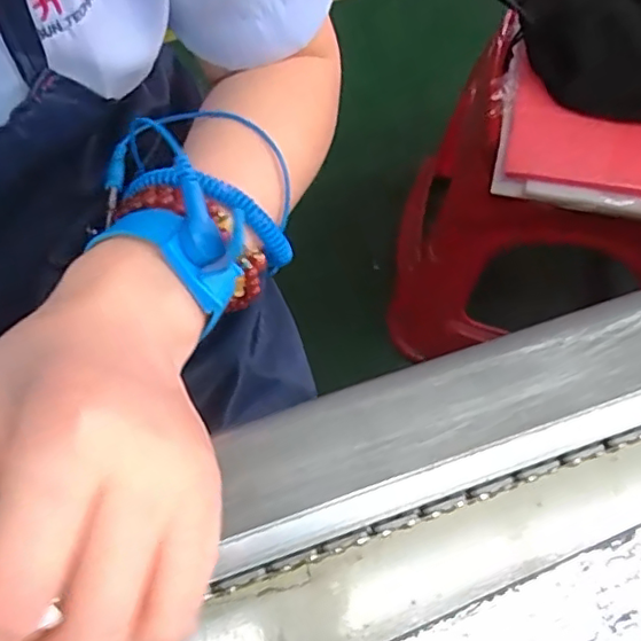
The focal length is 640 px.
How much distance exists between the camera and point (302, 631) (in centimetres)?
30.9

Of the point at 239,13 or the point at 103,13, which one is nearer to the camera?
the point at 103,13

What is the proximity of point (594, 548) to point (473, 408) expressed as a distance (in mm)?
143

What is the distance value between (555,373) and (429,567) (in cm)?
13.5

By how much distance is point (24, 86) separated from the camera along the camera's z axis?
9.61 inches

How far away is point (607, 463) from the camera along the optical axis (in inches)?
13.46

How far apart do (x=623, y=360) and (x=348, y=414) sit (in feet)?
0.349

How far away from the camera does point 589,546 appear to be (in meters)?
0.316

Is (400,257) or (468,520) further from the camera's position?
(400,257)

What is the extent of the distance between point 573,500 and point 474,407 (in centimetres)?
13.9

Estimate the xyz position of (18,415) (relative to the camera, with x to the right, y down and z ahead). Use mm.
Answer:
(-71, 22, 153)

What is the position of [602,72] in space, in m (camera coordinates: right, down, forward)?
(0.276, -0.242, 0.623)

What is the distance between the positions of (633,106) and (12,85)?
22.52 inches

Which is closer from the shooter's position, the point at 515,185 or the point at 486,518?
the point at 486,518

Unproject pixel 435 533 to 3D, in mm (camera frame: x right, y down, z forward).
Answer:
(59, 109, 326)

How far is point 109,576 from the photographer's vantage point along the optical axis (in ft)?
0.475

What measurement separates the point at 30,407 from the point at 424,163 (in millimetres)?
974

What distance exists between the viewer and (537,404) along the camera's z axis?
0.234 m

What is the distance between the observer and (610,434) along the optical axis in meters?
0.241

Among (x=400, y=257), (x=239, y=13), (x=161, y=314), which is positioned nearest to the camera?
(x=161, y=314)

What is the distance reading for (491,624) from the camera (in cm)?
30.2

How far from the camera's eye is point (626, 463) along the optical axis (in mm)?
343

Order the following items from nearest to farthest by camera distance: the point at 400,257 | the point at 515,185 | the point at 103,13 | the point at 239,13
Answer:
the point at 103,13
the point at 239,13
the point at 515,185
the point at 400,257
